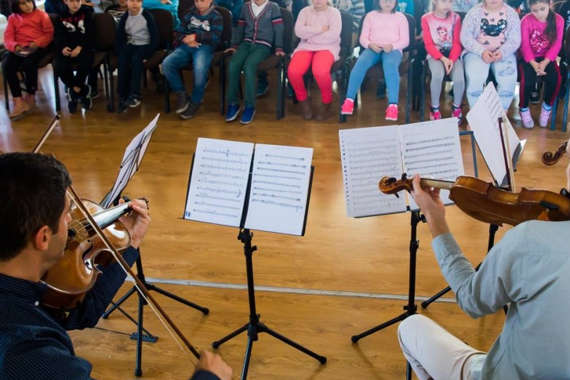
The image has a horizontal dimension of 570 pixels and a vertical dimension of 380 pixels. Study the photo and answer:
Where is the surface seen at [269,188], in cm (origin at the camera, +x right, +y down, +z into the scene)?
(-5, -1, 201)

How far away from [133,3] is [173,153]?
4.95ft

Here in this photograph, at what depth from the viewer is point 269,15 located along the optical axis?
480 centimetres

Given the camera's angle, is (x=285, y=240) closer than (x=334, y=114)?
Yes

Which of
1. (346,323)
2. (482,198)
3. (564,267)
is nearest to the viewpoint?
(564,267)

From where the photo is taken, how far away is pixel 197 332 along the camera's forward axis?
2528 mm

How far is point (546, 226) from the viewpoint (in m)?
1.21

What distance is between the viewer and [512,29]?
4329mm

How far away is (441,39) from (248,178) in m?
3.11

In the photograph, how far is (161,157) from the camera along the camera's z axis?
164 inches

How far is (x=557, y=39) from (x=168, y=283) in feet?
11.1

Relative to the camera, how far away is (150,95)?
219 inches

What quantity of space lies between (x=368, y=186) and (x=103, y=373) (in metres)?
1.26

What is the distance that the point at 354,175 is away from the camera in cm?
204

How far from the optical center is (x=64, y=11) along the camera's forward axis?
5.13 m

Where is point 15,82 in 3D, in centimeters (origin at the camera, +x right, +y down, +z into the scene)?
(-225, -90, 508)

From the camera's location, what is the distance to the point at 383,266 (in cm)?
291

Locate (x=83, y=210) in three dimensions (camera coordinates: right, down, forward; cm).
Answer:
(-49, 5, 147)

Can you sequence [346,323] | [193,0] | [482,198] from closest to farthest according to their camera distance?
1. [482,198]
2. [346,323]
3. [193,0]

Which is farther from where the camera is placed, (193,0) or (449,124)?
(193,0)

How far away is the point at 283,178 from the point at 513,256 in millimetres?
934

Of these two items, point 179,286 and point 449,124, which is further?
point 179,286

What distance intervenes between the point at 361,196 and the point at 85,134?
10.4 ft
